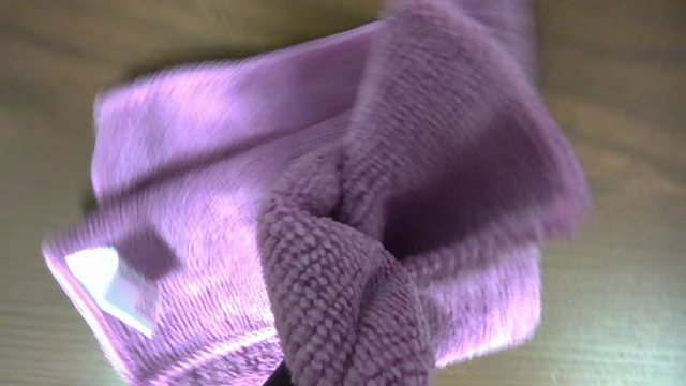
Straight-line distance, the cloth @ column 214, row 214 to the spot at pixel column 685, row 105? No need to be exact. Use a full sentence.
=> The vector from the cloth @ column 214, row 214 to the spot at pixel column 685, row 105 has a length of 8 inches.
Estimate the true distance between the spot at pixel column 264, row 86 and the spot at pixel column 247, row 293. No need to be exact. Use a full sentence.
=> The spot at pixel column 264, row 86 and the spot at pixel column 247, row 293 are 3 inches apart.
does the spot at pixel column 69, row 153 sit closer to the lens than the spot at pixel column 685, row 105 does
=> Yes.
